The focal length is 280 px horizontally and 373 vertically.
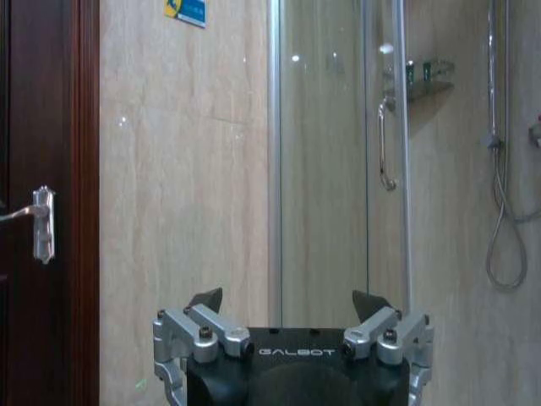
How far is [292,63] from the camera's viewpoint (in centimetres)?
93.9

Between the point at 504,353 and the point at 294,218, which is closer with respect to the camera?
the point at 294,218

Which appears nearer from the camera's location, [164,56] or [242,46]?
[164,56]

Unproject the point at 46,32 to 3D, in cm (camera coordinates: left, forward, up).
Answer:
(59.0, 72.7, 34.2)

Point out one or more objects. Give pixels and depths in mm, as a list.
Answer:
- dark wooden door (42,203): 708 mm

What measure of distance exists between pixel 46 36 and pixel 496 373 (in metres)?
1.737

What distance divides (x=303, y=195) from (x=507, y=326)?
924 mm

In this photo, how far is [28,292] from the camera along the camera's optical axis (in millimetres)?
698

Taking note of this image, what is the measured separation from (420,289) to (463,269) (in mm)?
205

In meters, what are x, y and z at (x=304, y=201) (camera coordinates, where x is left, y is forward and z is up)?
(-0.101, 0.855, 0.011)

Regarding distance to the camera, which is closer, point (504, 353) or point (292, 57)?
point (292, 57)

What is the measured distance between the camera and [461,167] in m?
1.222

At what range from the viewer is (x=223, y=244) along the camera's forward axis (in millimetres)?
872

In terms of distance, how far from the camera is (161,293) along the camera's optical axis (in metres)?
0.772

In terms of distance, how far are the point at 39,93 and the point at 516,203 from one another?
1.604 m

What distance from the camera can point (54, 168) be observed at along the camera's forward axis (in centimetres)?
72.8

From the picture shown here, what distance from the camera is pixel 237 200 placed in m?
0.899

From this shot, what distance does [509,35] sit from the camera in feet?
3.559
